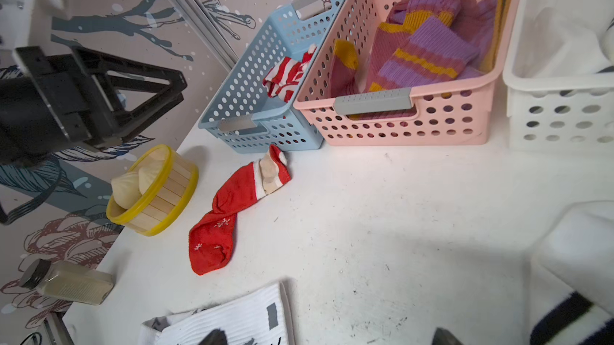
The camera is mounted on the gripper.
- If a vertical line through the gripper splits the frame and I delete the piece holding the Santa sock at (258,179), is it the left or right piece that gets deleted?
- left
- Is a small leftward camera yaw a good way to centre the pink basket at (448,119)?
- no
